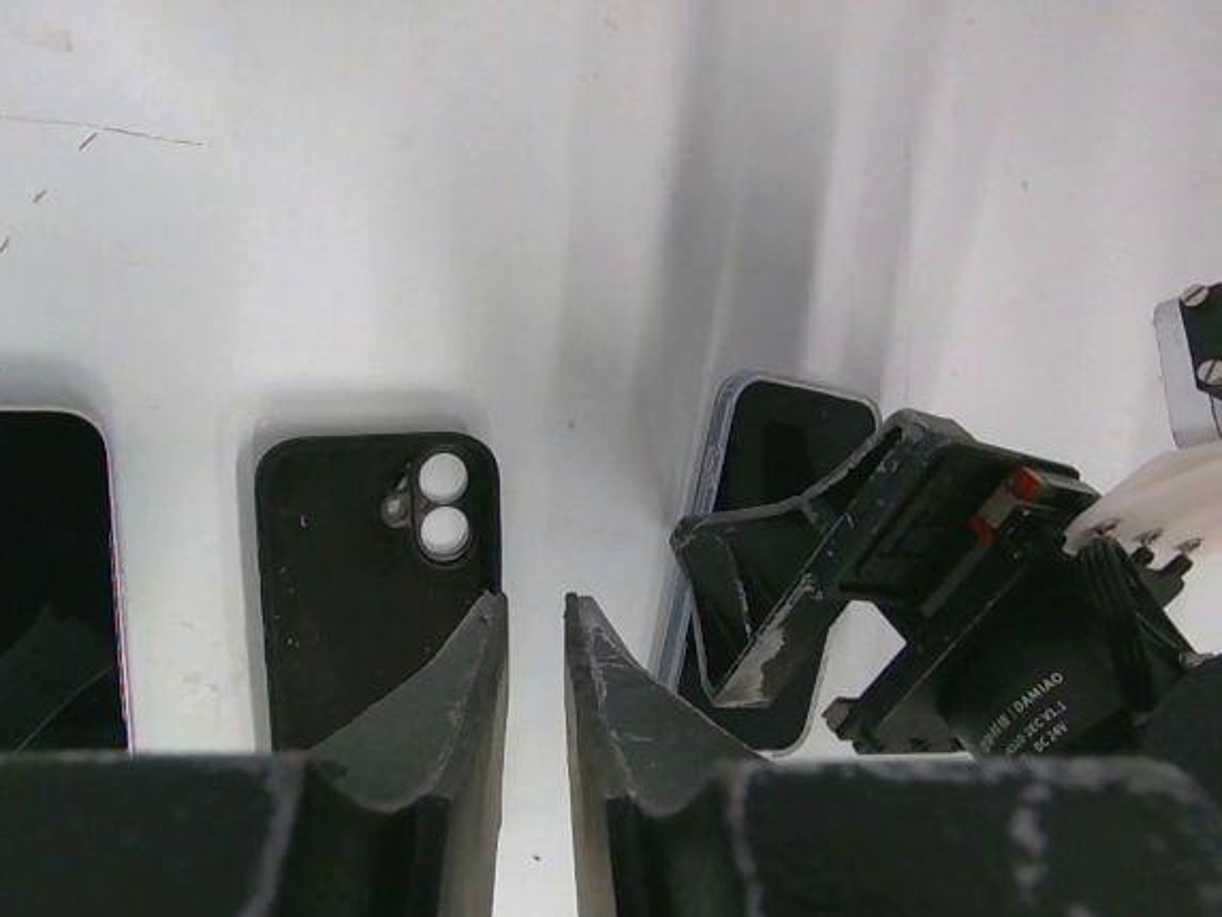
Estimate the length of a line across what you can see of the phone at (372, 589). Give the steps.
Actual size ~ 7.7 cm
Edges: (262, 595), (501, 583)
Size in pixels = sqrt((501 - 262)**2 + (595 - 583)**2) = 239 px
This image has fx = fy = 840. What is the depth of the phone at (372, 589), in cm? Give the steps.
Distance = focal length * actual size / size in pixels = 840 * 7.7 / 239 = 27.1 cm
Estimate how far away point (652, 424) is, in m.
0.301
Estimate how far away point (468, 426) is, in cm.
27.5
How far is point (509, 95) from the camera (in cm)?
26.1
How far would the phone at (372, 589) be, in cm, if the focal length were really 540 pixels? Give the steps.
Distance = focal length * actual size / size in pixels = 540 * 7.7 / 239 = 17.4 cm
